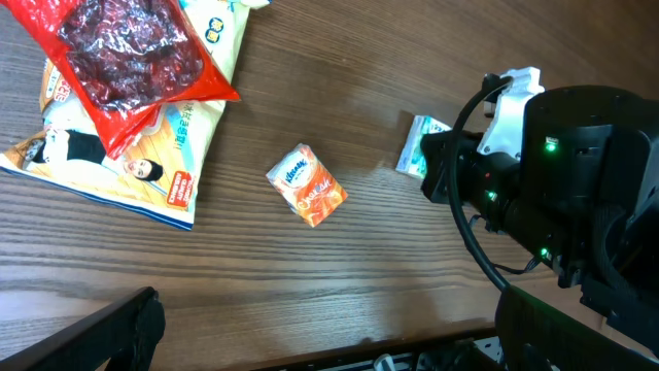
Is there a flat printed bag in view? Write 1 for yes and 0 for no.
Answer: 1
camera to the spot at pixel 369,105 distance pls
Report lengths in cm.
Answer: The spot at pixel 369,105 has a depth from the camera of 38.4cm.
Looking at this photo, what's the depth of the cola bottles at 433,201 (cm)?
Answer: The camera can't see the cola bottles from here.
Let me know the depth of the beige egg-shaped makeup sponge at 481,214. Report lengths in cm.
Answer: I can't tell, because I don't see any beige egg-shaped makeup sponge.
